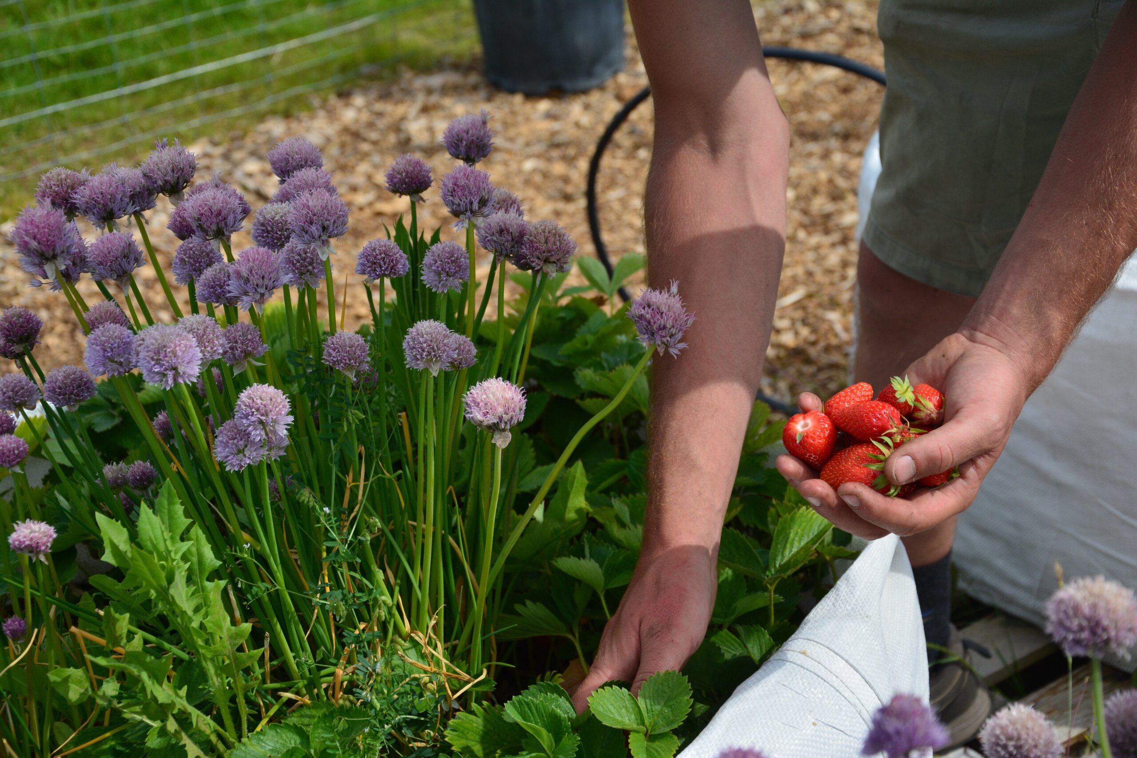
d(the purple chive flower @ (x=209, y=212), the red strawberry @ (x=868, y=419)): 379 millimeters
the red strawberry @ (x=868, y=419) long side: 40 millimeters
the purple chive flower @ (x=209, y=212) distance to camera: 675 millimeters
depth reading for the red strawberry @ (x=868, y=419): 728 millimeters
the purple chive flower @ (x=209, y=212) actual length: 45 millimeters
